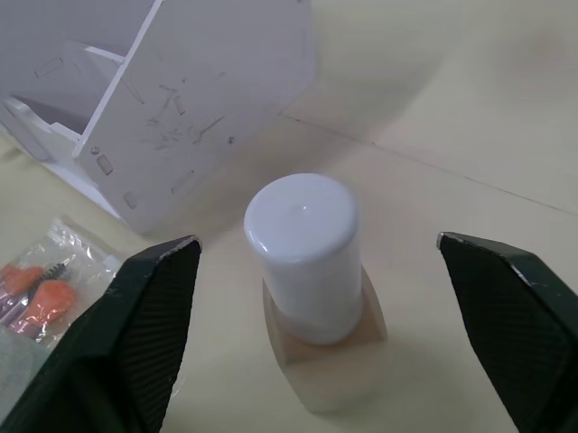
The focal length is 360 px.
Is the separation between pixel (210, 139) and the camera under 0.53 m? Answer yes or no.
yes

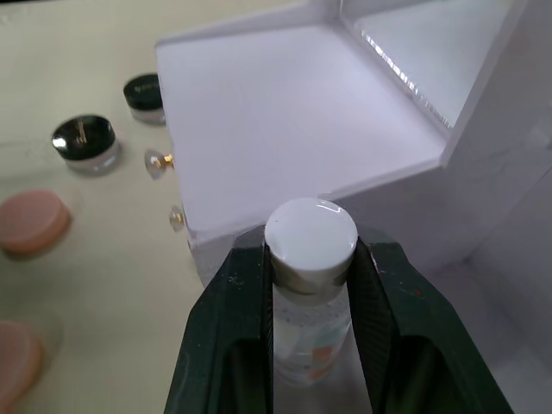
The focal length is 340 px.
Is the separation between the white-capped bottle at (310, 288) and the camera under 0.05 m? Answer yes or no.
no

